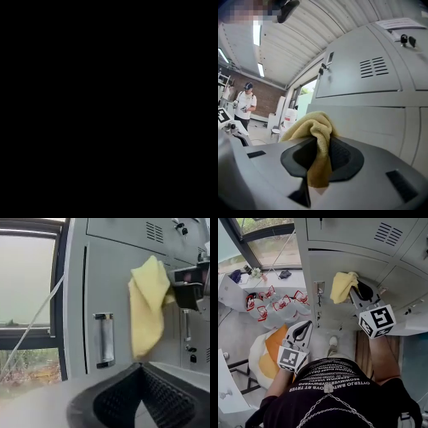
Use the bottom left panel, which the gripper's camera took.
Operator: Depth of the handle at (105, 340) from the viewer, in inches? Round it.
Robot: The handle at (105, 340) sits about 10 inches away.
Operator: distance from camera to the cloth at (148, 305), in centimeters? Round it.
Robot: It's roughly 23 centimeters from the lens.
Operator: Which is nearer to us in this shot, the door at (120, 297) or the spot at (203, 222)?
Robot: I'd say the door at (120, 297).
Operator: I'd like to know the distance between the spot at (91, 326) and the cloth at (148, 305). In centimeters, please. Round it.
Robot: Estimated: 11 centimeters.
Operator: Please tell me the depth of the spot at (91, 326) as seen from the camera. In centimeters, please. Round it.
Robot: Roughly 25 centimeters from the viewpoint.
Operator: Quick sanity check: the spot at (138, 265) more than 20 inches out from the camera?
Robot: no
